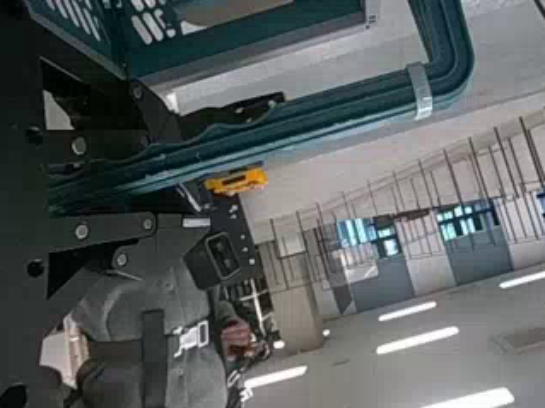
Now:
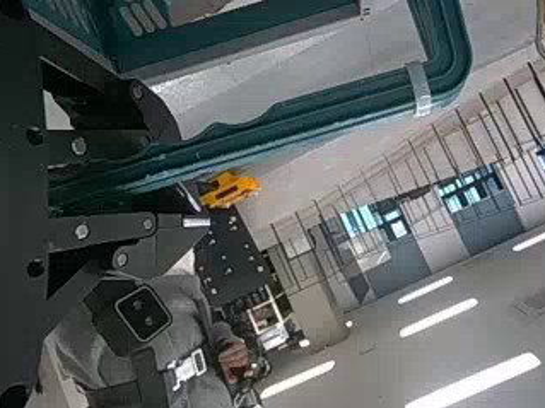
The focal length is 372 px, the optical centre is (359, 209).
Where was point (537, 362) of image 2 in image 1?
[510, 399]
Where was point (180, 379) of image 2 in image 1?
[182, 347]
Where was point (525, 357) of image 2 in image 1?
[499, 392]
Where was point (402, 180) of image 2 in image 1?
[405, 198]
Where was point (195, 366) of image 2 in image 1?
[198, 337]
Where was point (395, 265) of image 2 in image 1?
[381, 282]
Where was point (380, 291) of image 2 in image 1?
[362, 305]
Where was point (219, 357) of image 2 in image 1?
[222, 333]
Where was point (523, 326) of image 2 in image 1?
[501, 362]
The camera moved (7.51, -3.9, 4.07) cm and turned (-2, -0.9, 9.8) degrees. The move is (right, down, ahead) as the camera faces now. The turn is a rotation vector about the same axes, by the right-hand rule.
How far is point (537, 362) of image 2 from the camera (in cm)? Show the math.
Match in image 1: (510, 399)
Lens distortion: small
Without the rotation = (510, 399) rotated by (2, 0.9, -9.8) degrees = (543, 356)
Shift in x = 543 - 537 = 6 px, too small to triangulate
Depth by eye ≈ 309.2 cm
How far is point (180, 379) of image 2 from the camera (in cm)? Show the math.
Match in image 1: (182, 347)
Lens distortion: small
Without the rotation = (182, 347) rotated by (2, 0.9, -9.8) degrees = (216, 358)
Shift in x = 216 - 180 = 36 px
Pixels from centre = 216 - 359 = -143 px
Depth = (focal length · move right - pixels from centre · move ahead) / shift = (372 · 7.51 - (-143) · 4.07) / 36 = (2793.72 - (-582.01)) / 36 = 3375.73 / 36 = 93.8 cm
